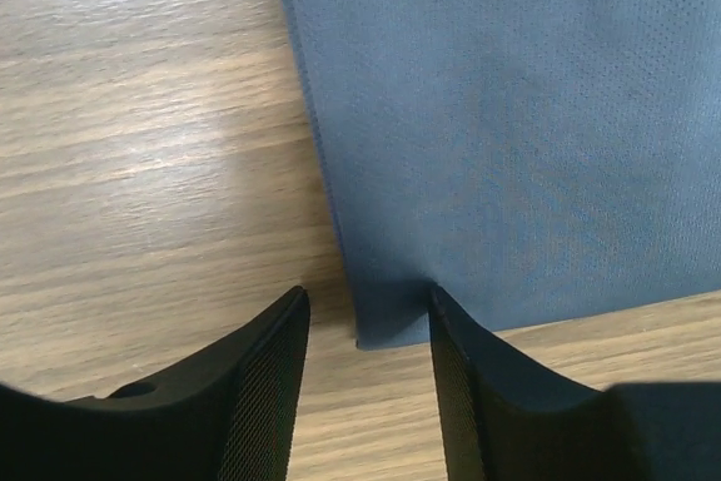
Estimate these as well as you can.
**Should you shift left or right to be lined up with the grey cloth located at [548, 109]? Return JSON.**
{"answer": "right"}

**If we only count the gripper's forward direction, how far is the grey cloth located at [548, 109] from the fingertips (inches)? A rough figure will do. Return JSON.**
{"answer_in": 1}

